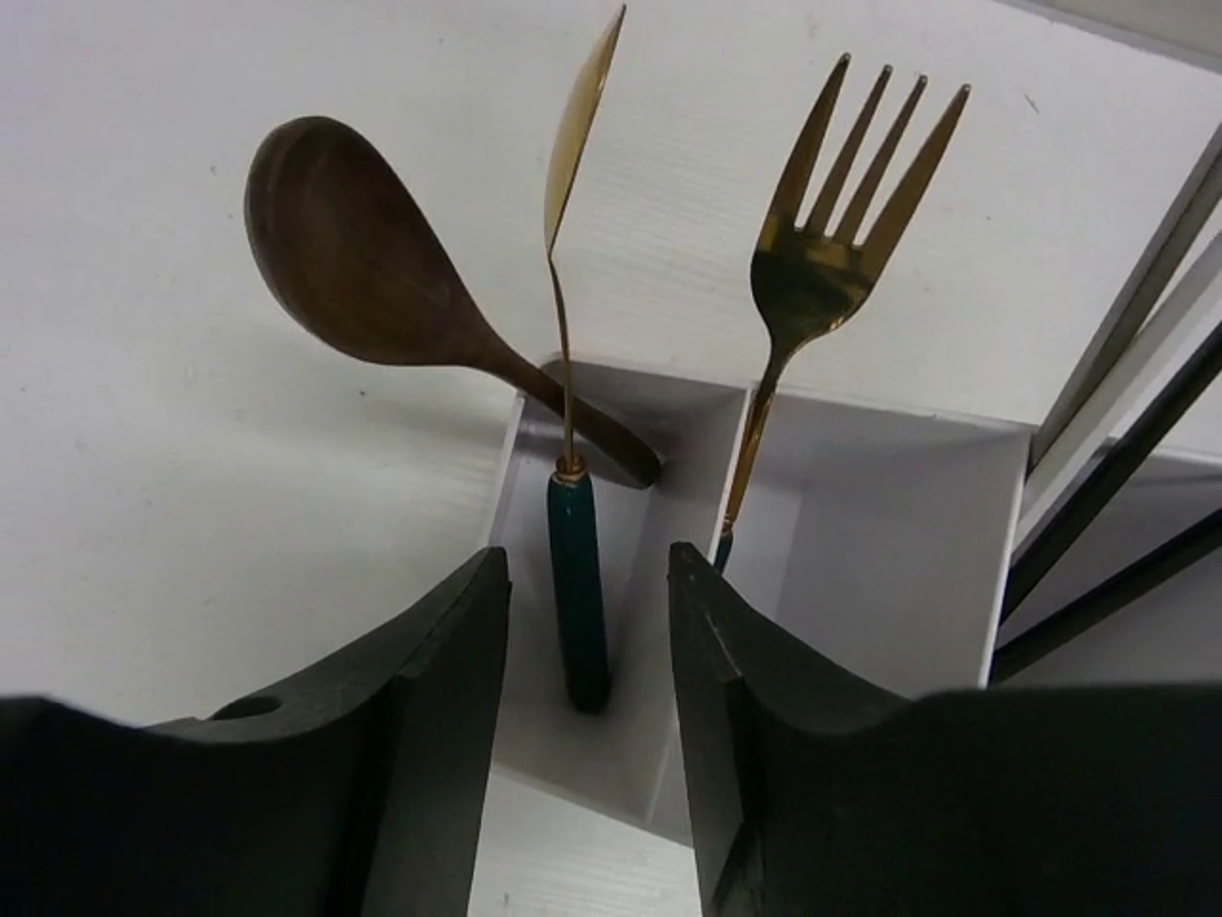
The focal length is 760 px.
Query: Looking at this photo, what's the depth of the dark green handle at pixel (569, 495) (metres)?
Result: 0.18
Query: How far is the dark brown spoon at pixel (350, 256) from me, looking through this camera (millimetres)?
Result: 117
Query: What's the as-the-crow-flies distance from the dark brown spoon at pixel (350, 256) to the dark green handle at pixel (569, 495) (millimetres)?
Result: 83
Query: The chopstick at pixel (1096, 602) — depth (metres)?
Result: 0.16
